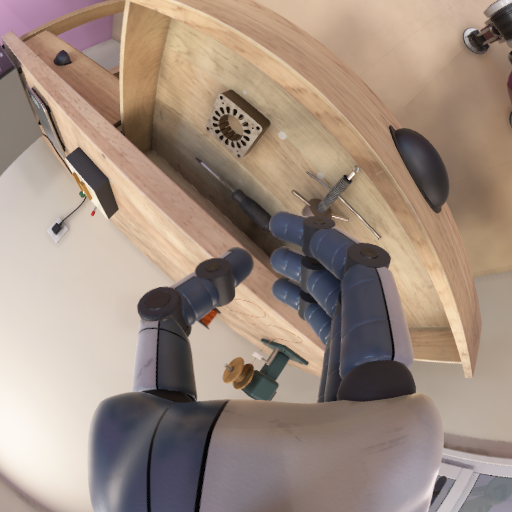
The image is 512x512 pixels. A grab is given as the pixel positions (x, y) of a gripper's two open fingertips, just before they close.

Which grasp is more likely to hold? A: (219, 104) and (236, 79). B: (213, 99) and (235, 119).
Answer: B

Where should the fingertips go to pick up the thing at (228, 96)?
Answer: [[239, 124], [259, 102]]

